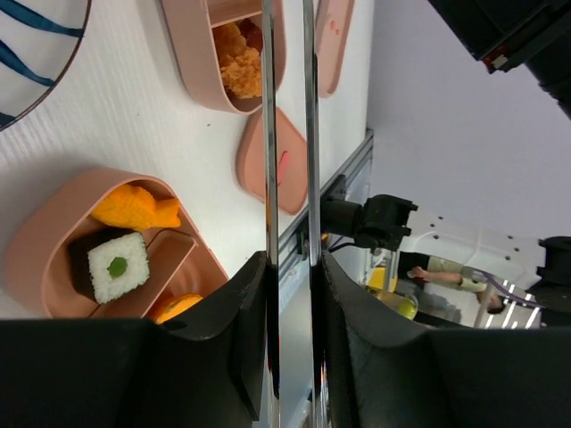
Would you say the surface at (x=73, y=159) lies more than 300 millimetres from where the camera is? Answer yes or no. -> no
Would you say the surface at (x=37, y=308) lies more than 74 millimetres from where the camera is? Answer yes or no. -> yes
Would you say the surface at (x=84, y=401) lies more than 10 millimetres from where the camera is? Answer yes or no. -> yes
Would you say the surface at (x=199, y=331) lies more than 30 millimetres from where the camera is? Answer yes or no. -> yes
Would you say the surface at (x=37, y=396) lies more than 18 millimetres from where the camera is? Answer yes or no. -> yes
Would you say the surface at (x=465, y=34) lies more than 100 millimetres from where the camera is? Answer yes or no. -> yes
